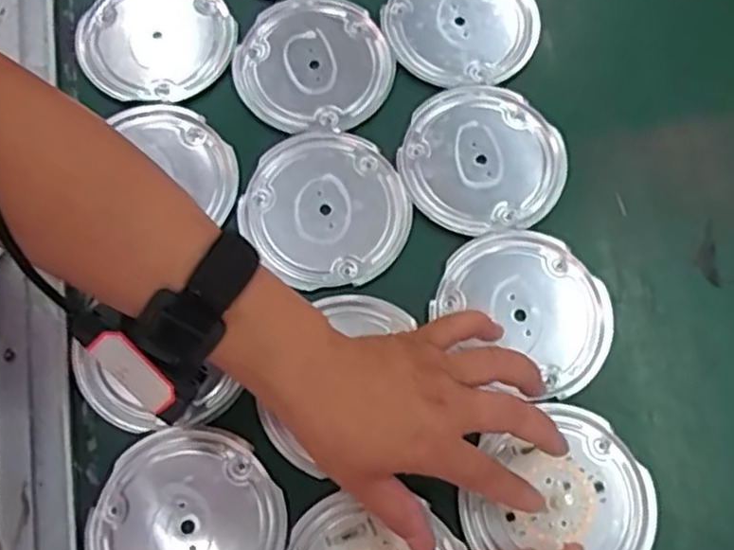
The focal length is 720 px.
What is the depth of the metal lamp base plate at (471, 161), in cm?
46.9
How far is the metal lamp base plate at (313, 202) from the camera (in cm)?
45.7
